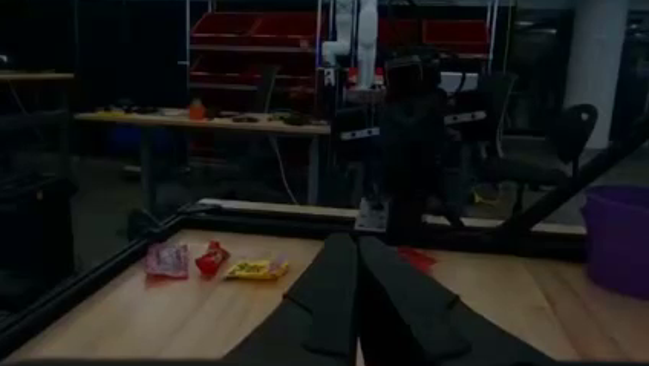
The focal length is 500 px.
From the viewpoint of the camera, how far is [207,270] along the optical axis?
64.2 cm

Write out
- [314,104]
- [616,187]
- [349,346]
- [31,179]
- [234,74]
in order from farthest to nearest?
[234,74]
[314,104]
[31,179]
[616,187]
[349,346]

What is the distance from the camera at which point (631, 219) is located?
1.974 feet

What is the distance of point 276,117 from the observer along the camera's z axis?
11.010 ft

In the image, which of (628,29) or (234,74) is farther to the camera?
(628,29)

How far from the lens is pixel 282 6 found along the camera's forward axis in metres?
4.830

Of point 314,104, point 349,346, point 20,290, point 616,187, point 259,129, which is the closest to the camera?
point 349,346

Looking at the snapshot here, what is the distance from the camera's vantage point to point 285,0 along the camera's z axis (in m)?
4.827

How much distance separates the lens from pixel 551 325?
1.759 feet

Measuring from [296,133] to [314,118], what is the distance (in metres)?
0.296

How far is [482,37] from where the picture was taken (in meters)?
4.633

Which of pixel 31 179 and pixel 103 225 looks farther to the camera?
pixel 103 225

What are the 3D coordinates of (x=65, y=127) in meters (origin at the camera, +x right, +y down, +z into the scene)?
(-1.986, -0.421, 3.735)

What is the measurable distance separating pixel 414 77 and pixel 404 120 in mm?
77

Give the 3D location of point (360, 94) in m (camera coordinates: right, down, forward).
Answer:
(0.199, -0.494, 2.765)

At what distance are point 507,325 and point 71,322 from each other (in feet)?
1.497

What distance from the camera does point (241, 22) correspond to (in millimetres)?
4412

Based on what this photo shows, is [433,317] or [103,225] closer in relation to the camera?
[433,317]

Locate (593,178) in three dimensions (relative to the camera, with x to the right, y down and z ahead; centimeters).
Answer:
(37.7, -0.6, 70.0)

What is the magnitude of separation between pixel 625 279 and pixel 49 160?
386.9cm

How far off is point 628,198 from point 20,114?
13.227 ft

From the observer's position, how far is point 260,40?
421.9 cm

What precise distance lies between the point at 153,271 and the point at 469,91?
44.8cm
